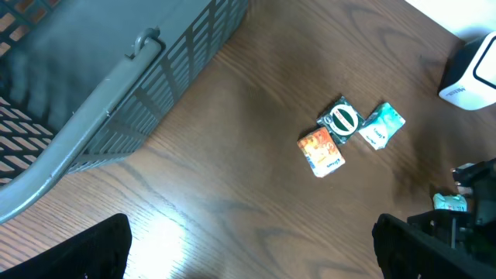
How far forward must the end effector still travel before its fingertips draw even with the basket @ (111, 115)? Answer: 100 millimeters.
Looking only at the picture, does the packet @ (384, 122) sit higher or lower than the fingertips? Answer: Higher.
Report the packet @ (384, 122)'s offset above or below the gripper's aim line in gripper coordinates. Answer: Down: 99 millimeters.
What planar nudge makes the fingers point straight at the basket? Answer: Left: 100 millimeters, up: 8 millimeters.
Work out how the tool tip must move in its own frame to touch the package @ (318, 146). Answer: Right: 116 millimeters, down: 127 millimeters, forward: 309 millimeters.
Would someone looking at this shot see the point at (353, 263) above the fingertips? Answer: Nope.
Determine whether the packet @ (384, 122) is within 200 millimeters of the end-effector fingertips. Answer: Nope.
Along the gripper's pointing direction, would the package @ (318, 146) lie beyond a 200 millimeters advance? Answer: Yep.
